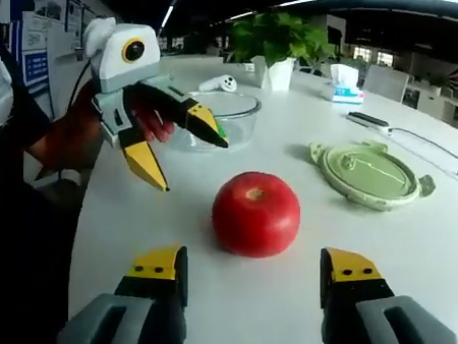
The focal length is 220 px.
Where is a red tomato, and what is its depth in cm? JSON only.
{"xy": [255, 213], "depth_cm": 14.4}
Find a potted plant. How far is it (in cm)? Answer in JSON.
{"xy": [273, 40], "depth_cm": 65.3}
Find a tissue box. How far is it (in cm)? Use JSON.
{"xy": [337, 94], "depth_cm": 68.2}
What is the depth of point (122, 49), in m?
0.167
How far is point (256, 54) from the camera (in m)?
0.710
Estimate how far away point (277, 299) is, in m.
0.127
